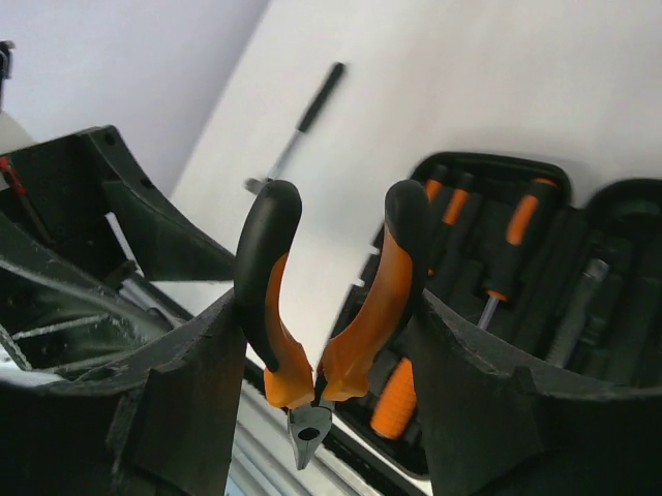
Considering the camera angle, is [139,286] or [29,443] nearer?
[29,443]

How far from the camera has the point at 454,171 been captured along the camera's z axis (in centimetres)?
36.6

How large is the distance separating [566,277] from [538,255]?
2.5cm

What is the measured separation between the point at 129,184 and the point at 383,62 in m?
0.385

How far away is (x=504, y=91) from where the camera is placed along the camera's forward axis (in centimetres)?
38.7

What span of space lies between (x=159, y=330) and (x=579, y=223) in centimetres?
27.4

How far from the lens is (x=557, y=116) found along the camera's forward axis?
0.347 m

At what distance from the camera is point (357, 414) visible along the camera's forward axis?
0.339 meters

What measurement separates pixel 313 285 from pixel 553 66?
316 mm

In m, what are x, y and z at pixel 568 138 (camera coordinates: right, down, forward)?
(0.195, -0.091, 0.334)

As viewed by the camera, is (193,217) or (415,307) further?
(193,217)

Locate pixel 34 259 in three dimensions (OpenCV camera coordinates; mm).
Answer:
(-135, 5, 180)

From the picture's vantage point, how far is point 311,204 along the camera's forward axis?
1.634 feet

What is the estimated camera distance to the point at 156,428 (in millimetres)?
63

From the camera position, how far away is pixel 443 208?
0.357 metres

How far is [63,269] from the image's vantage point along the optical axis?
0.606 feet

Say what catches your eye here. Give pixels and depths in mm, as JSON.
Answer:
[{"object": "hammer", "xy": [310, 109], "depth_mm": 551}]

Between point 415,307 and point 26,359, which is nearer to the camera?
point 415,307
